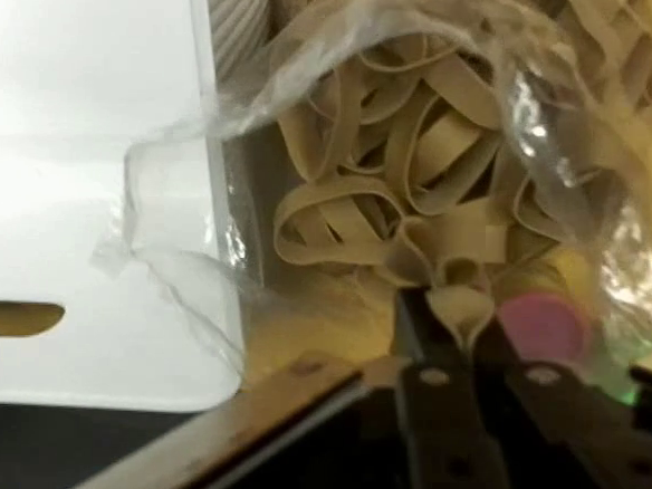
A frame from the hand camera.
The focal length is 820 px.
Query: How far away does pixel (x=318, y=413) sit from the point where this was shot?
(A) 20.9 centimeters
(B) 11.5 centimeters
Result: B
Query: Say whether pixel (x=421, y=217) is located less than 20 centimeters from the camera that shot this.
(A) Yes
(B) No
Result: B
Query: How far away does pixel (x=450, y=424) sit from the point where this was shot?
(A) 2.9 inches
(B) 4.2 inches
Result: B
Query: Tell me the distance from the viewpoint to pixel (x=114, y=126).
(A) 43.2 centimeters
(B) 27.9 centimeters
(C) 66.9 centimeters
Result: A
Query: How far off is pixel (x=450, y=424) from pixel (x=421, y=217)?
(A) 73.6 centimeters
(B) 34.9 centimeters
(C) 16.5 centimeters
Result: C
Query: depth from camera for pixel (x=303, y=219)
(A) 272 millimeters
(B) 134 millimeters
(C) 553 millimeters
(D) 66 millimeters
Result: A
